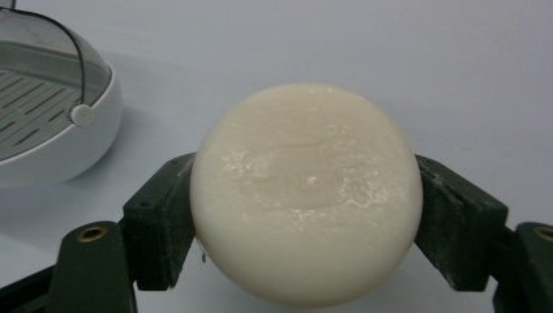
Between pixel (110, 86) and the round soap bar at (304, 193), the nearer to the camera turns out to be the round soap bar at (304, 193).
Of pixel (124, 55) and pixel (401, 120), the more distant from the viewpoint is pixel (124, 55).
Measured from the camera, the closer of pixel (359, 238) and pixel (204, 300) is pixel (359, 238).
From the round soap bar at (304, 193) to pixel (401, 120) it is 119 millimetres.
